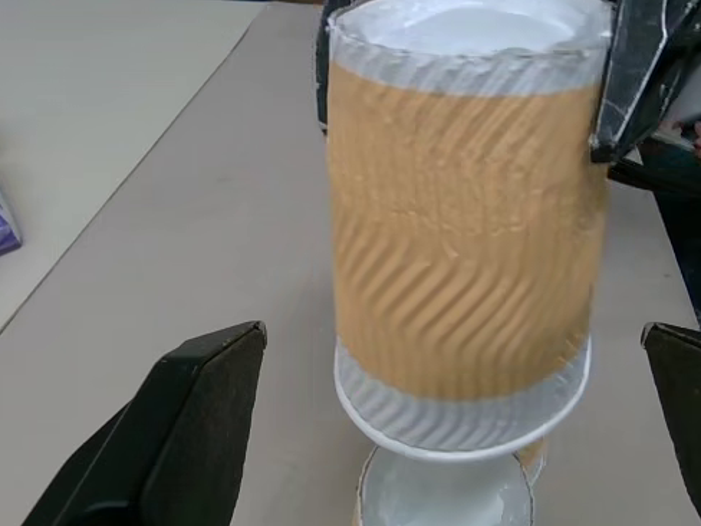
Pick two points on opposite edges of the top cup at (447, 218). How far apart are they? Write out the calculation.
Physical size ~ 5.1 cm
Endpoints: (334, 217), (603, 220)
Size in pixels = sqrt((603 - 334)**2 + (220 - 217)**2) = 269 px
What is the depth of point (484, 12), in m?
0.10
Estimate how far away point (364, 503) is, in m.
0.16
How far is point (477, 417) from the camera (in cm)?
11.5
